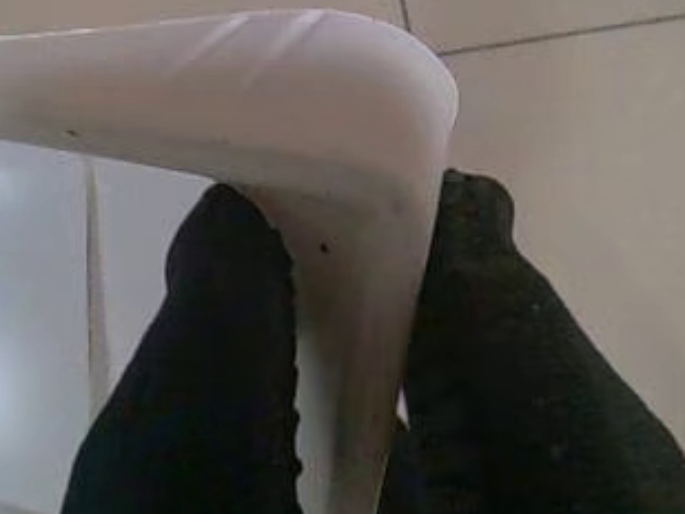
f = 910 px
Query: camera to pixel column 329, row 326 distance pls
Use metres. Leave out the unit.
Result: 0.087
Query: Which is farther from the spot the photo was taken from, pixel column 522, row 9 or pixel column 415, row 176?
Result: pixel column 522, row 9
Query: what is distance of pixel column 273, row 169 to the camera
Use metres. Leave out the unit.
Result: 0.081
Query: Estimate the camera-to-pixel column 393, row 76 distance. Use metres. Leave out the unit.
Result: 0.088
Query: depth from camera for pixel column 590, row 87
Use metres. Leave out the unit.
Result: 0.600
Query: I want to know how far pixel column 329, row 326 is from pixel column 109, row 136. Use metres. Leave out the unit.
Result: 0.028
